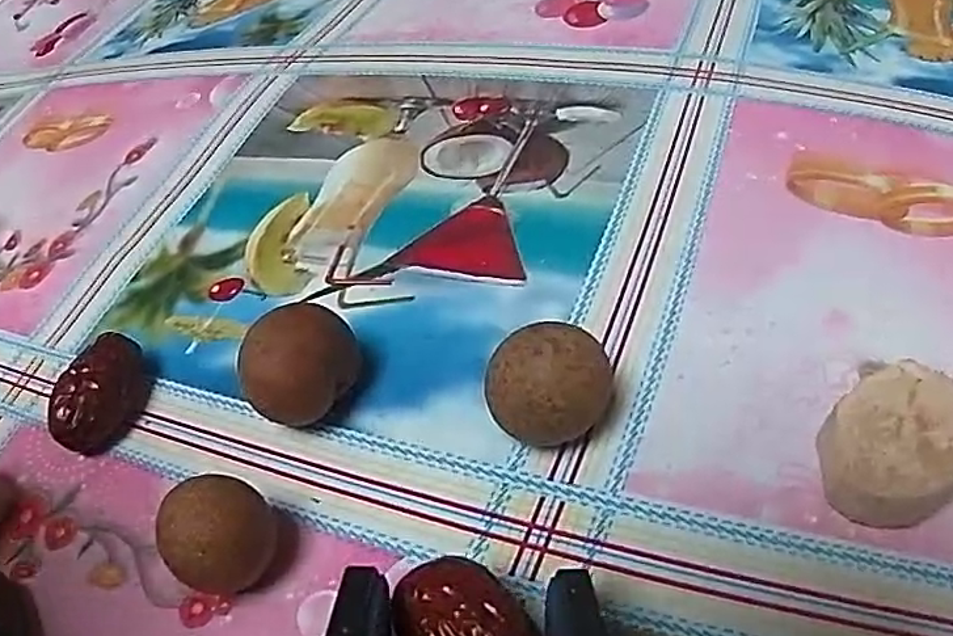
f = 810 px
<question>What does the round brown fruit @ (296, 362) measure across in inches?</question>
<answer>About 1.0 inches.</answer>
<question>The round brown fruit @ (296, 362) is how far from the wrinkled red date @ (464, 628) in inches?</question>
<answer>About 2.5 inches.</answer>
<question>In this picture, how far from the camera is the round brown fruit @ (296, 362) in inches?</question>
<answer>About 6.0 inches.</answer>
